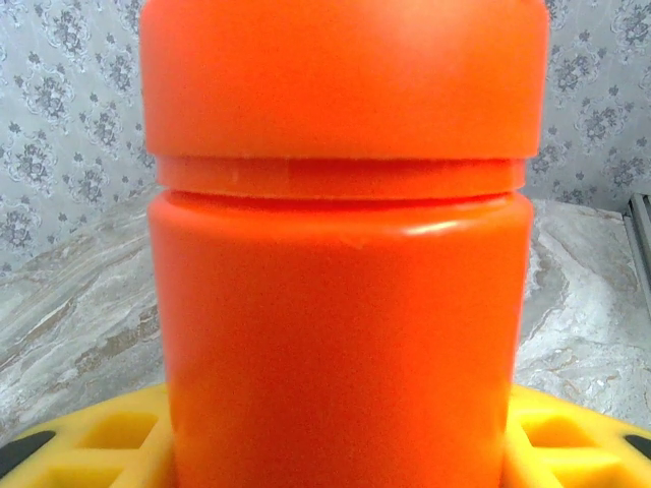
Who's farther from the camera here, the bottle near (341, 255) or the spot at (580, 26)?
The spot at (580, 26).
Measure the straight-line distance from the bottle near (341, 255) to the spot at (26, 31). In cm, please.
~61.5 centimetres.
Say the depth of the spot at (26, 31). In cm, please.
~46.9 centimetres.
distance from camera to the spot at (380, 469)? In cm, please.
~4.9 centimetres.
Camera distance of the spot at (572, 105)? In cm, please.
~57.0 centimetres.
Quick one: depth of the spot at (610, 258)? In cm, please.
~48.7 centimetres.
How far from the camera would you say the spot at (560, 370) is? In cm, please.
~36.5 centimetres.
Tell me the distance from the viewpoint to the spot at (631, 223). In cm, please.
~55.2 centimetres.
